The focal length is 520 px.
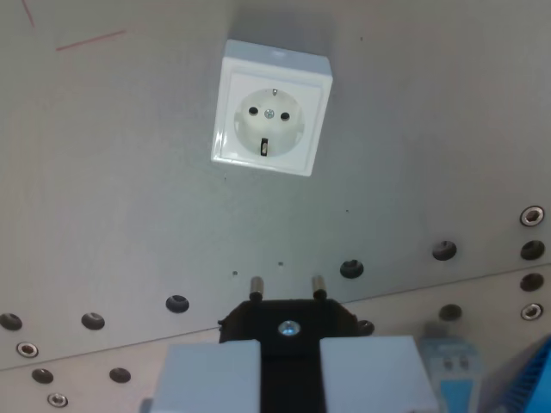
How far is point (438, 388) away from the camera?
1.328 ft

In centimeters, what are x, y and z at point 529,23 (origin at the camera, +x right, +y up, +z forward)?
(15.2, 11.4, 31.9)

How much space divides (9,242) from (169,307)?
0.128 meters

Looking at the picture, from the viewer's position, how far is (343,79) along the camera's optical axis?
1.089ft

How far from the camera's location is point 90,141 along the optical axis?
0.351m

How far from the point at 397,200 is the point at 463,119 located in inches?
2.79

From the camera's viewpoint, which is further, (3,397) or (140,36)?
(3,397)

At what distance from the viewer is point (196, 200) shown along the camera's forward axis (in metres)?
0.373

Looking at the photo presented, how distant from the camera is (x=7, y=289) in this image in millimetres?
410

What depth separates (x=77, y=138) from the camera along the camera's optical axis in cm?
35.0

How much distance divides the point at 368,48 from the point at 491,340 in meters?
0.271

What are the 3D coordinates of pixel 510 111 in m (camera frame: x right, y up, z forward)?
(0.152, 0.065, 0.345)

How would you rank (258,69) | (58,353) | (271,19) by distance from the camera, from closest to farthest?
(258,69), (271,19), (58,353)

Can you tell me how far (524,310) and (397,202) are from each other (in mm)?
154

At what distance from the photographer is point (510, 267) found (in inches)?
15.99

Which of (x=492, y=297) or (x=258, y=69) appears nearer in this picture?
(x=258, y=69)

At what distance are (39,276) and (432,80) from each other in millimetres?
321

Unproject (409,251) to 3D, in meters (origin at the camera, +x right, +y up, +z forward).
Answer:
(0.099, -0.031, 0.396)

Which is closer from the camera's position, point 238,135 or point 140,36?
point 238,135

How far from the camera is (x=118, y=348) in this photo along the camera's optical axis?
1.445 ft

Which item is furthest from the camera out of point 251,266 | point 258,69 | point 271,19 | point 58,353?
point 58,353

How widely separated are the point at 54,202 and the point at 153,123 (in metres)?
0.097

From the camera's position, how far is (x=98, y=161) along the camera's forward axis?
358 mm
